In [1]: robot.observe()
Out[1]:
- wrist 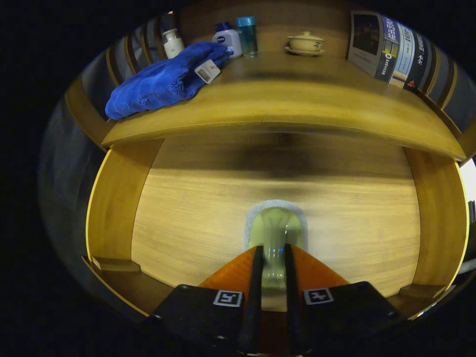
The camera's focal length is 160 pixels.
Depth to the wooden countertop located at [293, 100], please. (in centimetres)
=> 12.8
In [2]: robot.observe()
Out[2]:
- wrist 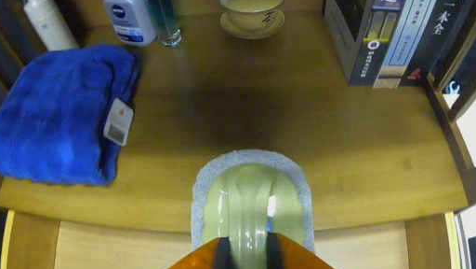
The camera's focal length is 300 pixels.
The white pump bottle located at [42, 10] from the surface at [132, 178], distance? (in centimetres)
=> 29.3
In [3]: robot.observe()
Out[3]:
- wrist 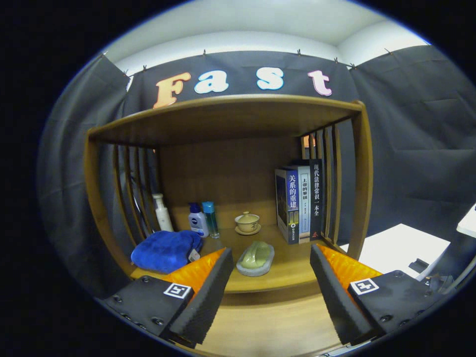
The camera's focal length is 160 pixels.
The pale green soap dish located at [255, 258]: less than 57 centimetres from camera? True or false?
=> true
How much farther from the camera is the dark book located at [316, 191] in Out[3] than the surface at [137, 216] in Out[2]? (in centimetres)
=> 11.8
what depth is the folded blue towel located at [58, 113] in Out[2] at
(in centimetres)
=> 27.9
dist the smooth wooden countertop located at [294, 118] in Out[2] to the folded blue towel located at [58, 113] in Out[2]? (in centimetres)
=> 25.5
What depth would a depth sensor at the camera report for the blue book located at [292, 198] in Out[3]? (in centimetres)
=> 40.3
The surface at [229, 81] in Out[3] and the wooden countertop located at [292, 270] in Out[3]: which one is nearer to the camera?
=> wooden countertop located at [292, 270] in Out[3]
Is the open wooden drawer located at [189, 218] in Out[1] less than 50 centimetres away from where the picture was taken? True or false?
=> true
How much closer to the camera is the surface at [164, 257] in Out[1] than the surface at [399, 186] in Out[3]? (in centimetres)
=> 47.4
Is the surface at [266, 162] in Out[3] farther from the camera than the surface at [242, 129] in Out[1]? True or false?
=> true
